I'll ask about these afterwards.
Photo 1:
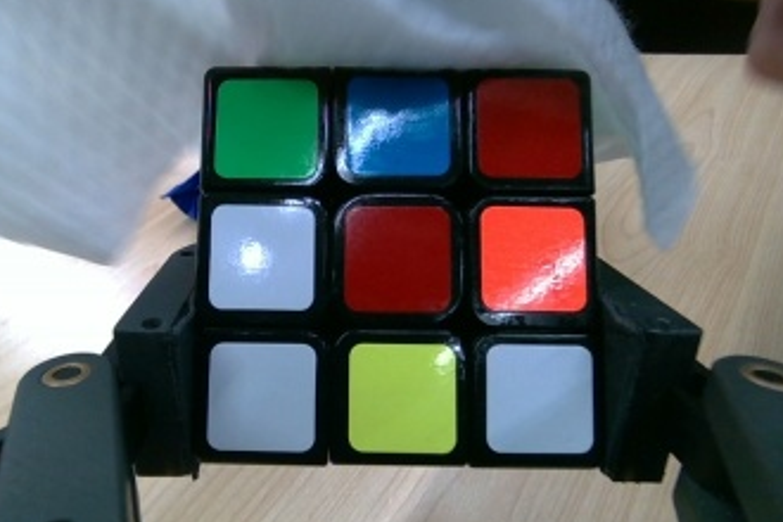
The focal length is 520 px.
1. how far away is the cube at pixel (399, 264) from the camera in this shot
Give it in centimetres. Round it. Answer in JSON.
{"estimate_cm": 8}
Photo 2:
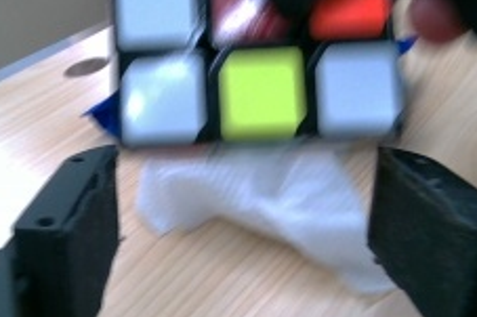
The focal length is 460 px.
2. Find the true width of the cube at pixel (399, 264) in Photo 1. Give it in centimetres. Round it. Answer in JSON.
{"estimate_cm": 6}
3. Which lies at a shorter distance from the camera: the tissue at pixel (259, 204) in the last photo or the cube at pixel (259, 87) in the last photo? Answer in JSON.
{"estimate": "cube"}
